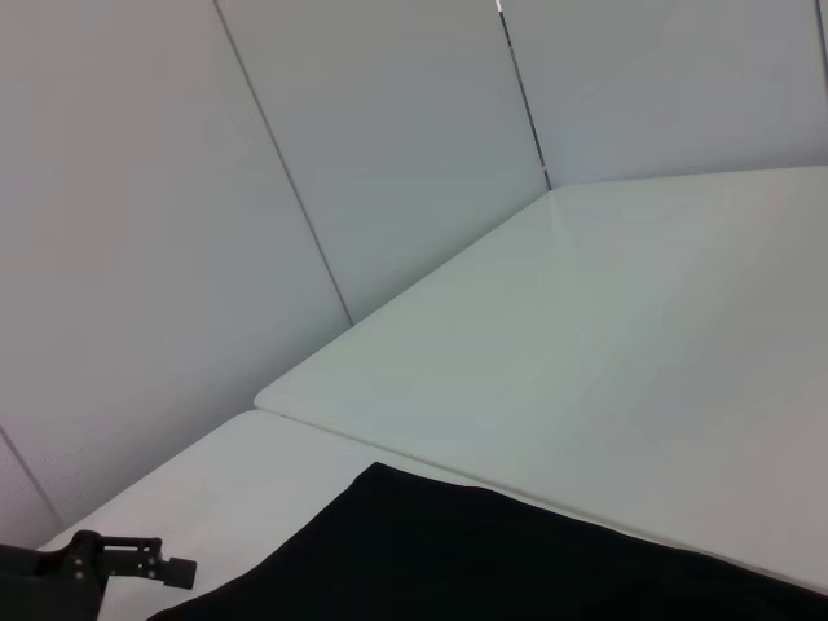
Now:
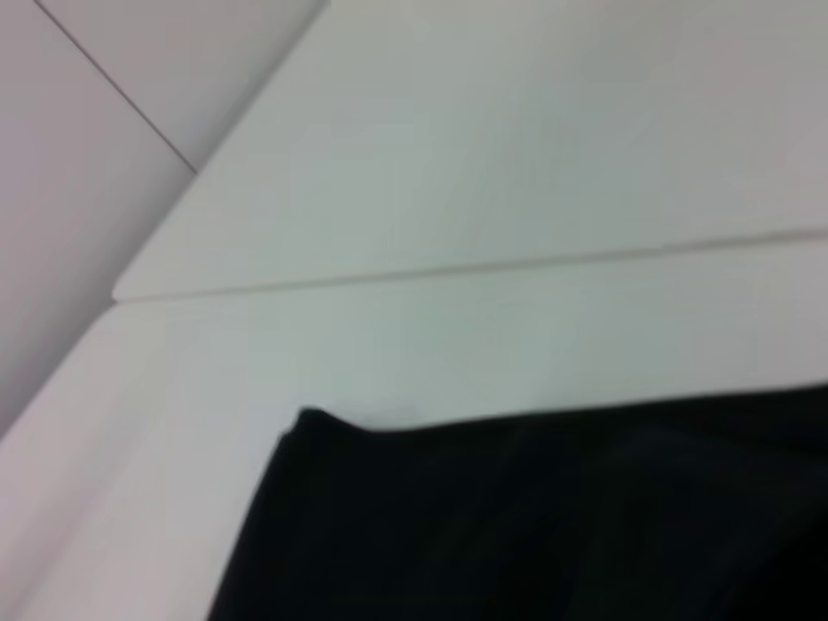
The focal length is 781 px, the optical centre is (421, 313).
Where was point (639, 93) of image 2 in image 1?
[712, 409]
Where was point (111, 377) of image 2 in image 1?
[233, 471]
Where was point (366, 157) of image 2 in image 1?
[488, 368]
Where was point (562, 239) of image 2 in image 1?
[612, 505]
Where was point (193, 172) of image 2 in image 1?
[350, 324]
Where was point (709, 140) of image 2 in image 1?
[748, 472]
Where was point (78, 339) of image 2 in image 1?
[214, 425]
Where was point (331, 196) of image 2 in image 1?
[450, 389]
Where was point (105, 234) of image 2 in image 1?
[266, 349]
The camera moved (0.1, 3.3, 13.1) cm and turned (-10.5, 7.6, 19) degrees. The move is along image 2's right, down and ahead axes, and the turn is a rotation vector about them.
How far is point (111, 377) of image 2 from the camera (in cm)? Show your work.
Same point in image 1: (233, 471)
Lens distortion: small
With the camera's turn undone = (233, 471) rotated by (10.5, -7.6, -19) degrees = (167, 401)
Shift in x = 167 - 111 = 56 px
Pixels from centre = 167 - 421 = -254 px
Depth = (focal length * move right - pixels from centre * move ahead) / shift = (781 * 0.1 - (-254) * 13.1) / 56 = (78.1 - (-3327.4)) / 56 = 3405.5 / 56 = 60.8 cm
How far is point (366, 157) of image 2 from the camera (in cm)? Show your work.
Same point in image 1: (488, 368)
Lens distortion: small
With the camera's turn undone = (488, 368) rotated by (10.5, -7.6, -19) degrees = (377, 219)
Shift in y = 219 - 157 = 62 px
Pixels from centre = 219 - 313 = -94 px
Depth = (focal length * move down - pixels from centre * move ahead) / shift = (781 * 3.3 - (-94) * 13.1) / 62 = (2577.3 - (-1231.4)) / 62 = 3808.7 / 62 = 61.4 cm
